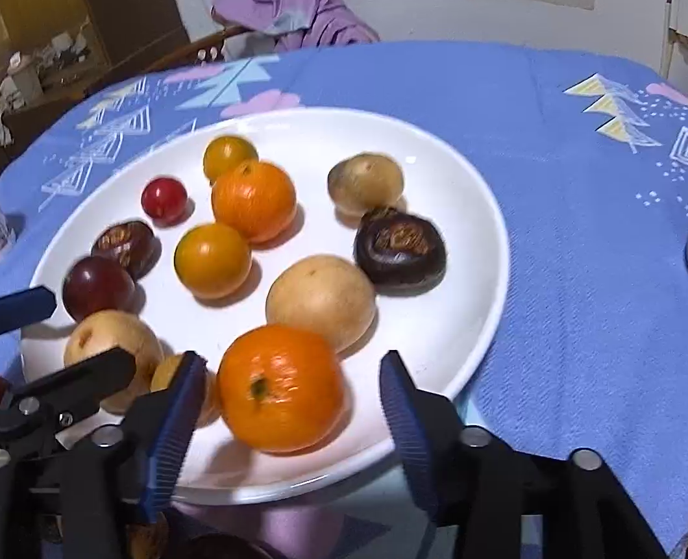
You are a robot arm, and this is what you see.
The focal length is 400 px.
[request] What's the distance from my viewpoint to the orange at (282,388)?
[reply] 4.6 inches
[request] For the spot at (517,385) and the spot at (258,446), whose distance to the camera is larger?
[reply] the spot at (517,385)
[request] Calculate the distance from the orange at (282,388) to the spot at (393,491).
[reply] 2.5 inches
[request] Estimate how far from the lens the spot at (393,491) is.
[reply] 5.4 inches
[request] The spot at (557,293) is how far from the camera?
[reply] 7.4 inches
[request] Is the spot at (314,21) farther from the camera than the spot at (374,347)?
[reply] yes
